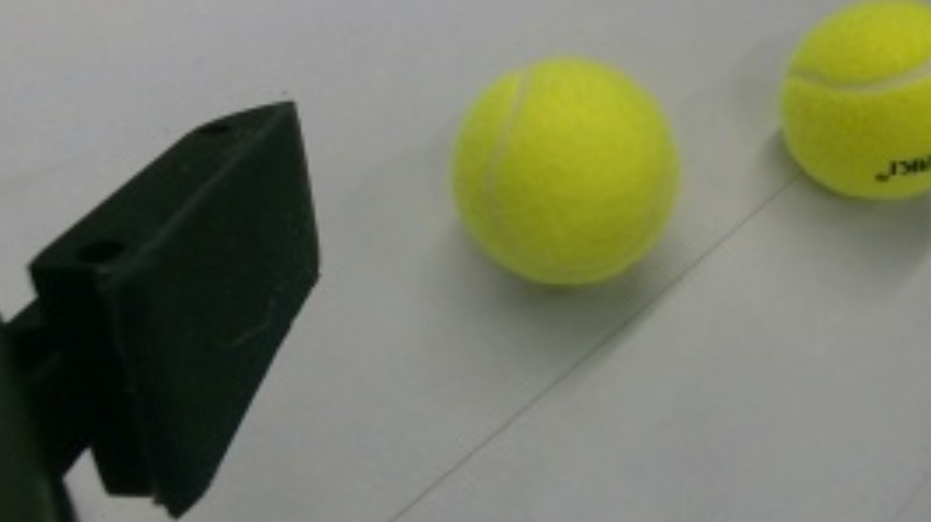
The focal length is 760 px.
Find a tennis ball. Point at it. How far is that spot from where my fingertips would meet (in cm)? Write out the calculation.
Where the fingertips would meet: pixel (614, 177), depth ≈ 10.8 cm
Tennis ball: pixel (561, 159), depth ≈ 19.6 cm
Forward = object depth - fingertip depth = 19.6 - 10.8 = 8.8 cm
Right of the fingertips ≈ -1.0 cm
Down from the fingertips ≈ -0.9 cm
Total distance = √(forward² + right² + down²) = √(8.8² + (-1.0)² + (-0.9)²) = 8.9 cm
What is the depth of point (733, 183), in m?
0.271
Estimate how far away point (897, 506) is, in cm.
21.2
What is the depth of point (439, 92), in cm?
28.2
